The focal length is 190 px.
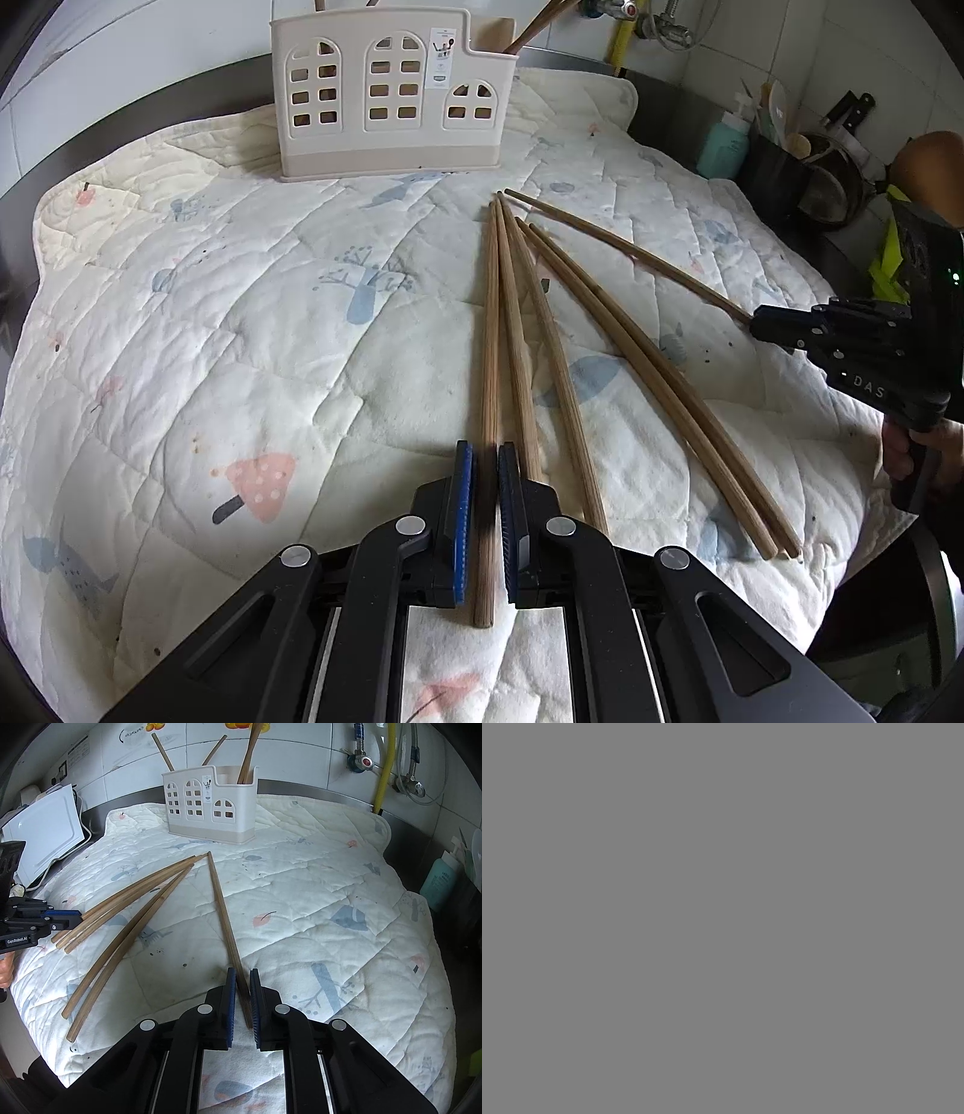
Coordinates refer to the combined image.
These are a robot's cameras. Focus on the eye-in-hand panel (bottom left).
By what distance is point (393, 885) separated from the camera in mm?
227

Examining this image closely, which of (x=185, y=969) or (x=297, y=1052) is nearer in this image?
(x=297, y=1052)

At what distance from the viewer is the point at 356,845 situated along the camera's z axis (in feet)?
1.055

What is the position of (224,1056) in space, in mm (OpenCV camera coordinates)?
(-10, 79, 92)

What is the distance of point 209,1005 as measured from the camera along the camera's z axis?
7.5 cm

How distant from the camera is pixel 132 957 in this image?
0.141 metres

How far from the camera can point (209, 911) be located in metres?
0.179

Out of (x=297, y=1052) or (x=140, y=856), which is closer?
(x=297, y=1052)

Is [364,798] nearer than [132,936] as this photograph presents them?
No

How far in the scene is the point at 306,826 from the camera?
1.099 ft

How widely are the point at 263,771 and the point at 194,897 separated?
34.3 cm

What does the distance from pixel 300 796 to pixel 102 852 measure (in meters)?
0.452

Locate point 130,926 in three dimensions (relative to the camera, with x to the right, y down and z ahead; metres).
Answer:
(-0.108, -0.001, 0.161)

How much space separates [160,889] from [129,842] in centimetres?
25.3

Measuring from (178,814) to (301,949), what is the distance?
1.110ft

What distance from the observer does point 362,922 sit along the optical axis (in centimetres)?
16.8

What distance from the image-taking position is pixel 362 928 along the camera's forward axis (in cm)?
16.2
